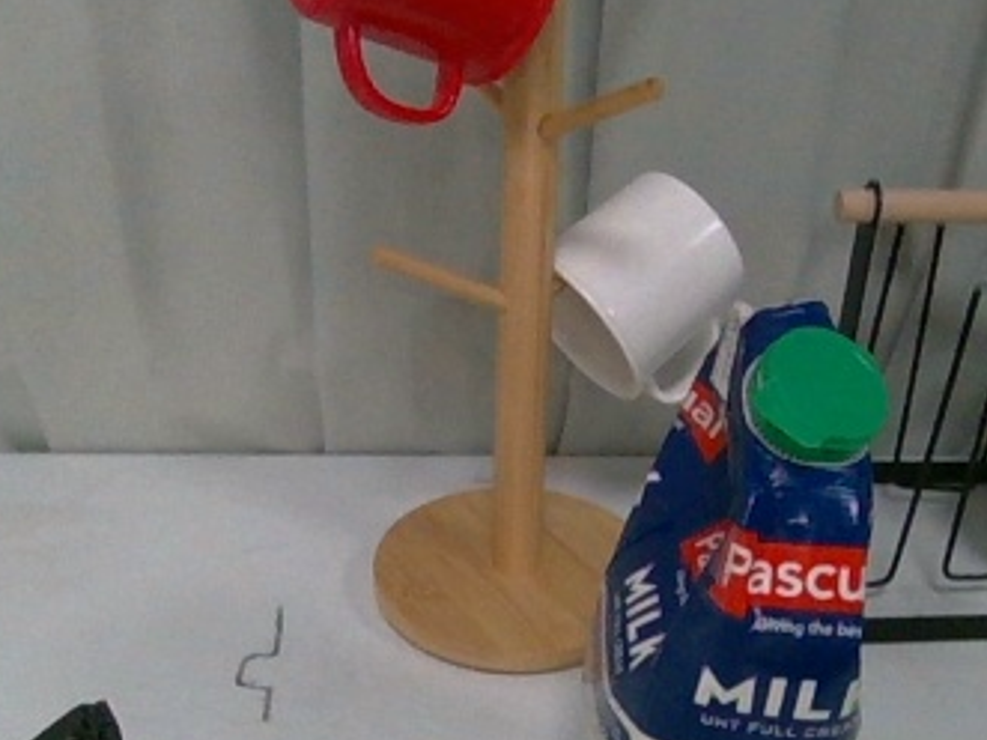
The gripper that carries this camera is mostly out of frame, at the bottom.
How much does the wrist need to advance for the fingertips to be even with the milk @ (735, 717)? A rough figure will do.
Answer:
14 centimeters from the fingertips.
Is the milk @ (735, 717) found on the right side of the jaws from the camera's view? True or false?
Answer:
True
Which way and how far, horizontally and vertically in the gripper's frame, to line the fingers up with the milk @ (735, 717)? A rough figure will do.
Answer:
Move the gripper 5 centimeters right and 13 centimeters down.
